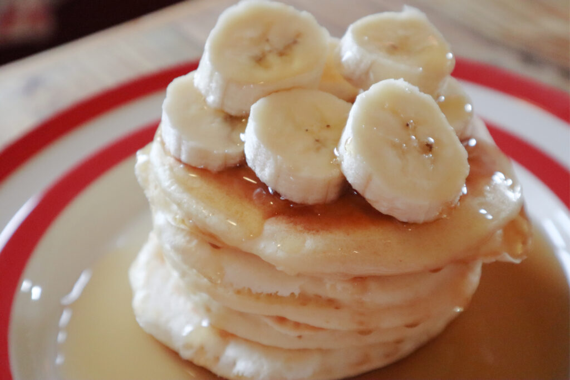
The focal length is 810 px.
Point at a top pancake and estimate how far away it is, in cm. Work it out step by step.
Pixel: (338, 220)
Edge pixels: (150, 203), (526, 232)
Size in the image = √((526 - 150)² + (232 - 203)²) = 377 px
Actual size ≈ 9.5 cm
Distance from the camera = focal length × actual size / size in the image = 810 × 9.5 / 377 = 20.4 cm
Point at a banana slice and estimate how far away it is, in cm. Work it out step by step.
Pixel: (403, 152)
Edge pixels: (367, 90), (438, 215)
Size in the image = √((438 - 367)² + (215 - 90)²) = 144 px
Actual size ≈ 3.5 cm
Distance from the camera = focal length × actual size / size in the image = 810 × 3.5 / 144 = 19.7 cm
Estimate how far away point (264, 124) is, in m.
0.205
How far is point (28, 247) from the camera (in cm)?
26.1
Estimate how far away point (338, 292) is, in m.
0.211
